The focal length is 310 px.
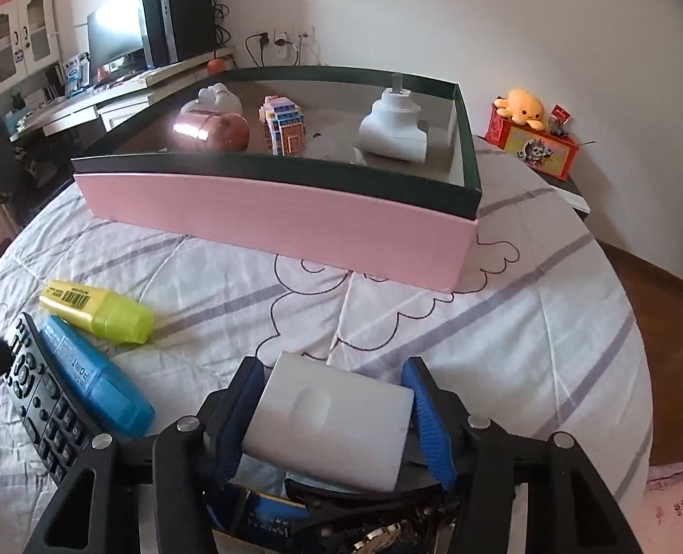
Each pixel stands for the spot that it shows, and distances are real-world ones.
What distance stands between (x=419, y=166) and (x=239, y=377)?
20.3cm

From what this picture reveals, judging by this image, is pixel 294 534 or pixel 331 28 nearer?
pixel 294 534

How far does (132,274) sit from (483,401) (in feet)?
0.65

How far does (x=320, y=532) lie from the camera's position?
63 mm

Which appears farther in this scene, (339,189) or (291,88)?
(291,88)

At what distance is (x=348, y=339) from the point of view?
132 millimetres

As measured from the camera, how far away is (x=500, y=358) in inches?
4.87

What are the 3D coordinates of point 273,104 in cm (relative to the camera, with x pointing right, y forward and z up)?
(-4.7, 19.0, 12.3)

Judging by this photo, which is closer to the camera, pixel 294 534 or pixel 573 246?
pixel 294 534

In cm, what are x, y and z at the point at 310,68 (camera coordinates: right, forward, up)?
(-3.2, 28.5, 23.2)

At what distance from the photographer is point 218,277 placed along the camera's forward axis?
15.5cm

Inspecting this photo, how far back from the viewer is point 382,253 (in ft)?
0.48

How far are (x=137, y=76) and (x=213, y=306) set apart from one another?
45.74 inches

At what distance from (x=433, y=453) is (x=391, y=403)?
24 millimetres

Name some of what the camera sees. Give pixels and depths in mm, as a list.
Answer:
- blue box (267, 520): 72 mm
- white charger block (332, 425): 88 mm
- yellow plush toy (521, 107): 801 mm
- striped white cloth (512, 325): 136 mm
- black hair clip (336, 514): 67 mm

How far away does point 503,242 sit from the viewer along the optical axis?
176 mm

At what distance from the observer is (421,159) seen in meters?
0.22

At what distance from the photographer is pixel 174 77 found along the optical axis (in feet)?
2.58
